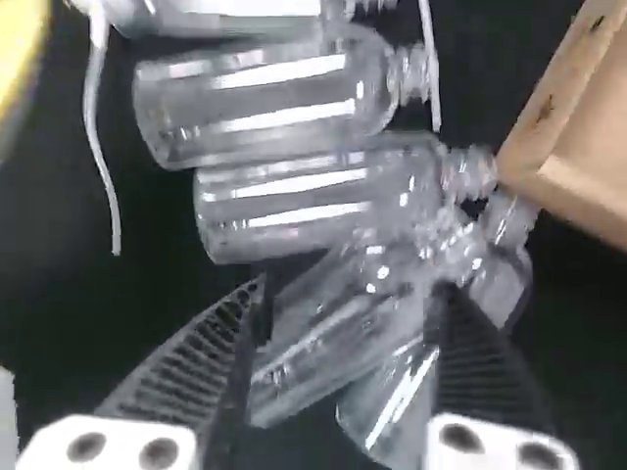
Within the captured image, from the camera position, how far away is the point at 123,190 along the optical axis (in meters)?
0.203

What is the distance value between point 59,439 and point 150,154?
5.79 inches

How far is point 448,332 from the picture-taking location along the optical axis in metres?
0.109

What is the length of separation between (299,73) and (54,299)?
15.4 cm

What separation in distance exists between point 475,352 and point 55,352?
0.197 metres

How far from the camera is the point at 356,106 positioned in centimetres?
17.2

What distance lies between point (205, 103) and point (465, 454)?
5.86 inches

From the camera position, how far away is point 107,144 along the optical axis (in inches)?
7.91

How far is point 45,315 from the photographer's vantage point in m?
0.212

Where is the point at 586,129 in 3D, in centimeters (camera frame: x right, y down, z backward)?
(11.4, -4.1, -18.3)

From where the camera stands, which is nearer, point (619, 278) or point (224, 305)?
point (224, 305)

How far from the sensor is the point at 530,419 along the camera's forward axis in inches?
3.16

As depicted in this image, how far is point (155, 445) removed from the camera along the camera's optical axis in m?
0.076

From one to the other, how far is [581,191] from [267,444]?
0.547 feet

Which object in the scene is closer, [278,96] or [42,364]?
[278,96]

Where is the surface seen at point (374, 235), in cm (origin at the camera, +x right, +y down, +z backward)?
(2.6, 0.2, -17.3)

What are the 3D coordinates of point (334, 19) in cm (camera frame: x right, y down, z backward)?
(1.0, -8.1, -17.1)

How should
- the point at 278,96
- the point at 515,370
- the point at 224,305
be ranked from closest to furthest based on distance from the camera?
1. the point at 515,370
2. the point at 224,305
3. the point at 278,96

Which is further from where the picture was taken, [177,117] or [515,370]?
[177,117]

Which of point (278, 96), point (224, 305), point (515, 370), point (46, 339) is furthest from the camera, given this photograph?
point (46, 339)

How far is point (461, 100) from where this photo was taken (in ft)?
0.614

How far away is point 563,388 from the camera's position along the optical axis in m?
0.197
